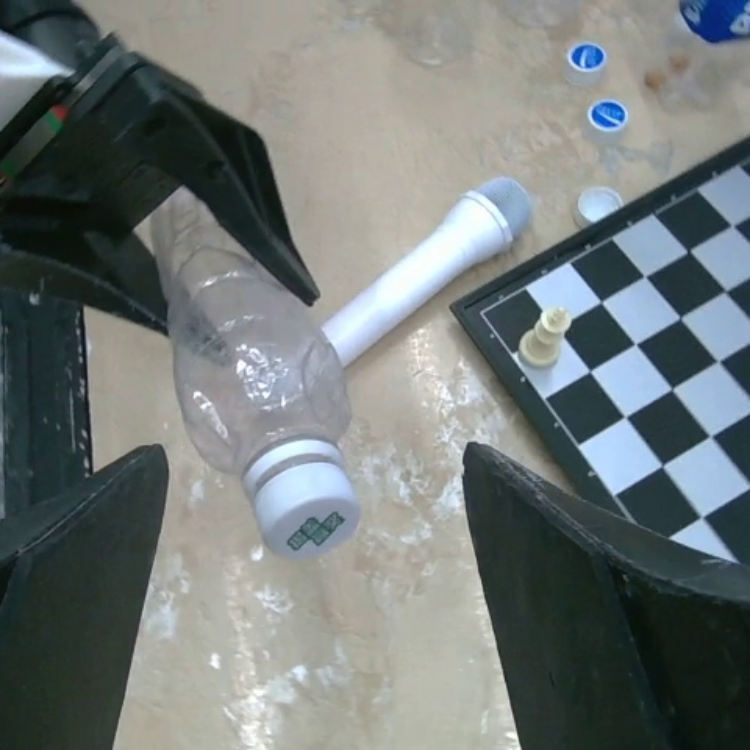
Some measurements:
If you edit the photo so the white microphone and the bottle at pixel <260, 374> trade places, would the white microphone then be on the left or right of the bottle at pixel <260, 374>?
[A] left [B] right
-> [A] left
Which would be less likely to stick out past the edges of a small coaster if placed on it, the bottle at pixel <260, 374> or the cap at pixel <585, 61>?
[A] the cap [B] the bottle
-> [A] the cap
Slicing the image top to bottom at a point between the bottle at pixel <260, 374> and the white microphone, would the bottle at pixel <260, 374> be in the right or left half?
[A] left [B] right
-> [A] left
In a nearest-first ordering of the bottle at pixel <260, 374> and the cap at pixel <585, 61> by distance from the camera, would placing the cap at pixel <585, 61> first be correct or wrong?
[A] wrong [B] correct
-> [A] wrong
